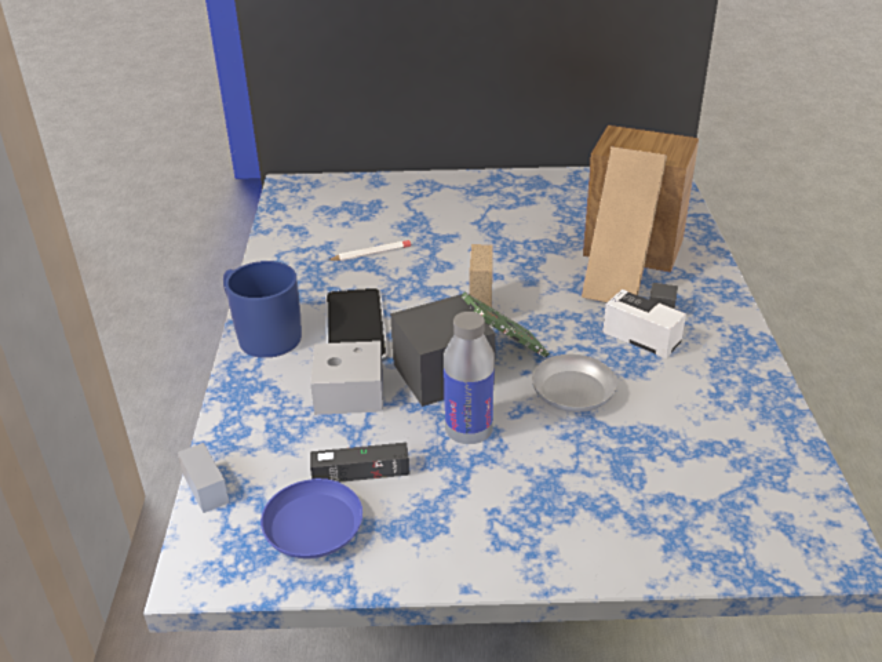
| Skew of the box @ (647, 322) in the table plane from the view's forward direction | 50° |
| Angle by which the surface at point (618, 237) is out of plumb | 32° |
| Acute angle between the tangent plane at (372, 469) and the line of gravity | 0° |
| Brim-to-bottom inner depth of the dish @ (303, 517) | 1.3cm |
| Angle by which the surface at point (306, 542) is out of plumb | 90° |
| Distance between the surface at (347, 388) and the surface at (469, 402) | 14.1cm |
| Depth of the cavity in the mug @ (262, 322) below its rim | 8.0cm |
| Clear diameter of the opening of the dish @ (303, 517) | 9.3cm |
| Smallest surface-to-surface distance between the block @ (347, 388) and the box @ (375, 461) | 7.8cm |
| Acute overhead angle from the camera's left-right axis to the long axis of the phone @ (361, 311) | 84° |
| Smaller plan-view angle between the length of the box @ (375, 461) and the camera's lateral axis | 7° |
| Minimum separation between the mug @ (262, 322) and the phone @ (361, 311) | 3.0cm |
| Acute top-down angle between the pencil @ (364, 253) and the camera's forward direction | 71° |
